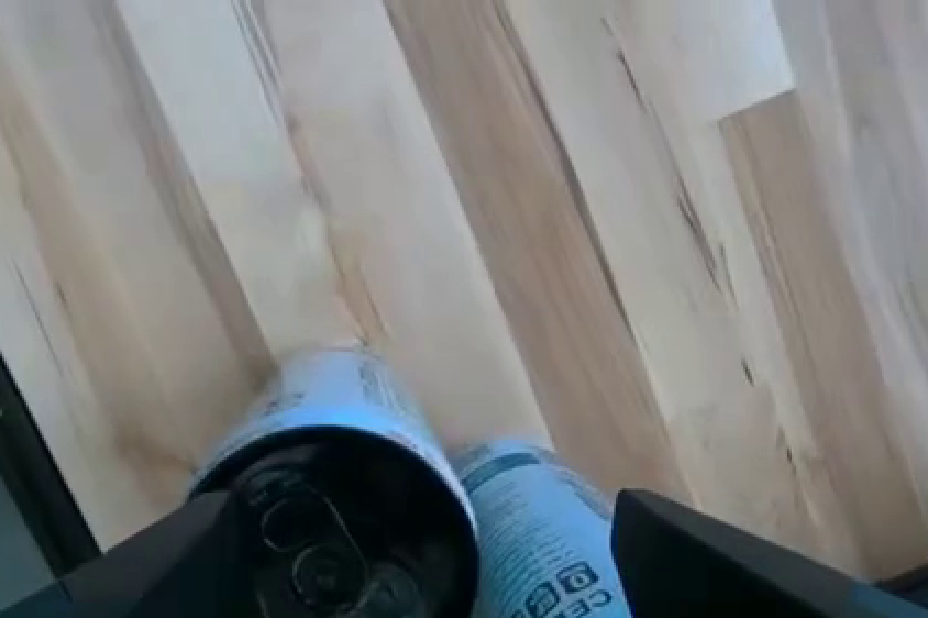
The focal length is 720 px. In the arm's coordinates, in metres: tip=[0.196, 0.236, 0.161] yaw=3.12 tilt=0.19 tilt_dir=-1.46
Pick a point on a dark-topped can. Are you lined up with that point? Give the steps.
Dark-topped can: pixel (344, 548)
Where the gripper would land: (430, 491)
Gap right in the picture ≈ -0.015 m
Gap up in the picture ≈ -0.009 m
Picture right, in the arm's axes = (cos(yaw), sin(yaw)) = (cos(3.12), sin(3.12)) = (-1.000, 0.022)
Picture up, in the arm's axes = (-sin(yaw), cos(yaw)) = (-0.022, -1.000)
Move = gap right × picture right + gap up × picture up = -0.015 × (-1.000, 0.022) + (-0.009) × (-0.022, -1.000) = (0.015, 0.009) m
Target = tip + move = (0.196, 0.236) + (0.015, 0.009) = (0.211, 0.245) m
Length of the move = √(0.015² + 0.009²) = 0.017 m
Lined up (within 0.02 m)? 0.017 < 0.02, so yes
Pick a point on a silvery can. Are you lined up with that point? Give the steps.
Silvery can: pixel (544, 605)
Where the gripper would land: (430, 491)
Gap right in the picture ≈ 0.028 m
Gap up in the picture ≈ -0.036 m
Picture right, in the arm's axes = (cos(yaw), sin(yaw)) = (cos(3.12), sin(3.12)) = (-1.000, 0.022)
Picture up, in the arm's axes = (-sin(yaw), cos(yaw)) = (-0.022, -1.000)
Move = gap right × picture right + gap up × picture up = 0.028 × (-1.000, 0.022) + (-0.036) × (-0.022, -1.000) = (-0.027, 0.037) m
Target = tip + move = (0.196, 0.236) + (-0.027, 0.037) = (0.169, 0.273) m
Length of the move = √((-0.027)² + 0.037²) = 0.046 m
Lined up (within 0.02 m)? 0.046 ≥ 0.02, so no
